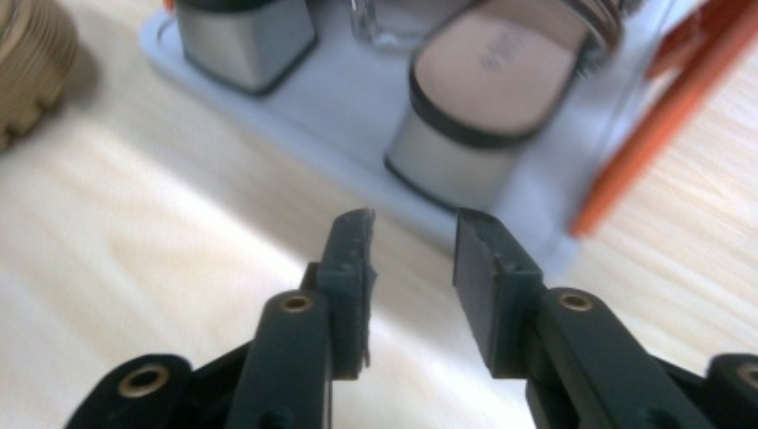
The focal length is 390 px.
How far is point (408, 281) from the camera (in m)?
0.17
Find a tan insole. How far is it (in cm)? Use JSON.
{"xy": [494, 67], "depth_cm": 13.1}
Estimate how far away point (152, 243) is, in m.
0.17
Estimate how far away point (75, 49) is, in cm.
18.5
